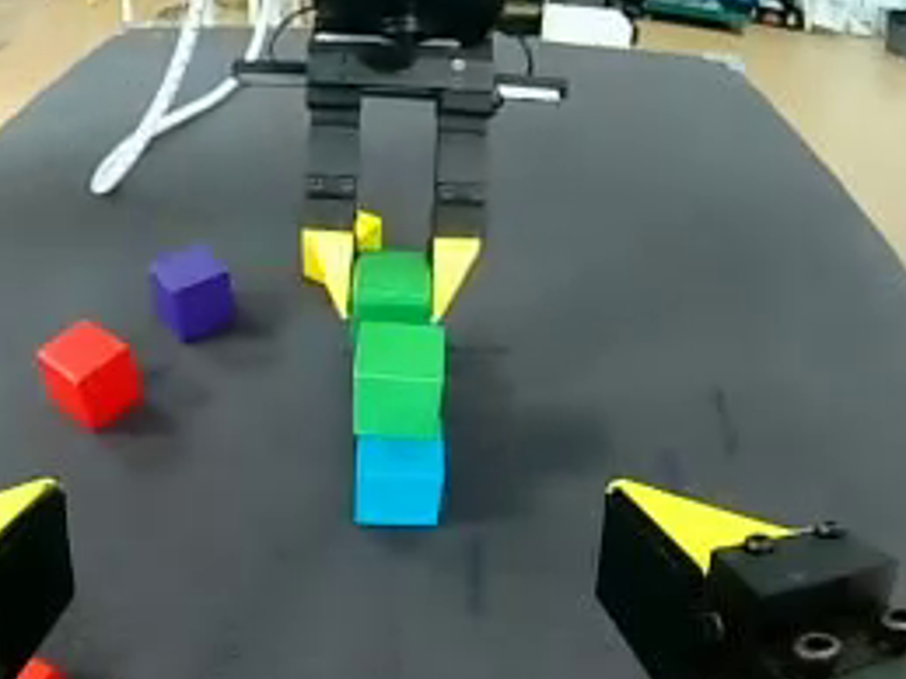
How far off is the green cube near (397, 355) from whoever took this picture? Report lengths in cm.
approximately 25.0cm
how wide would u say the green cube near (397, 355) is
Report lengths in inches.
approximately 1.1in
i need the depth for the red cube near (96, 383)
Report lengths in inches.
approximately 11.2in
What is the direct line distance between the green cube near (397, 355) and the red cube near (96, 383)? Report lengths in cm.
approximately 12.7cm
